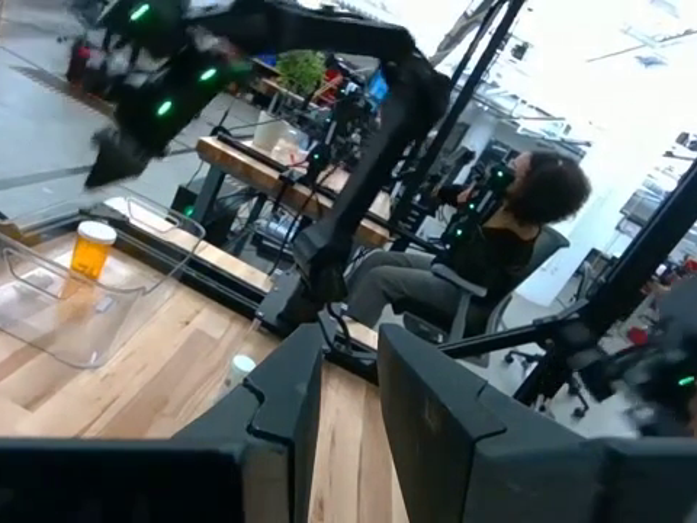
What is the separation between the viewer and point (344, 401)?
64.4 centimetres

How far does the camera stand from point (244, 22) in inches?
18.35

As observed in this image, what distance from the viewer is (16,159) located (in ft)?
8.96

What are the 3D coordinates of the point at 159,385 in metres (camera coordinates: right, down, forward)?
(-0.205, 0.134, 0.492)

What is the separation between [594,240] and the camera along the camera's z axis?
4.85 meters

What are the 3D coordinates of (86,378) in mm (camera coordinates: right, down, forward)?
(-262, 117, 448)

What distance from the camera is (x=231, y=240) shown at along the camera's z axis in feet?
8.54

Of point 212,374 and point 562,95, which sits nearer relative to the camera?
point 212,374

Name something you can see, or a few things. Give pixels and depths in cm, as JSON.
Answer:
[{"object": "table", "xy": [333, 422], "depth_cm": 59.1}]

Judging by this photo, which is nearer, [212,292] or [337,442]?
[337,442]

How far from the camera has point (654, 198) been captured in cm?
465.4

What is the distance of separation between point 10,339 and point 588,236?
517.9 centimetres

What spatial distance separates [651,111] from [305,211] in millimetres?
4219

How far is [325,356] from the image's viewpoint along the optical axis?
71.0cm

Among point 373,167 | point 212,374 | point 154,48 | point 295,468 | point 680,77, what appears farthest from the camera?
point 680,77

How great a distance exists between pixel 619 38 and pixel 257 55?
4.96 metres

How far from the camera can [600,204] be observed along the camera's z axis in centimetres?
475.4

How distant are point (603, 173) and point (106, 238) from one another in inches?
198.44
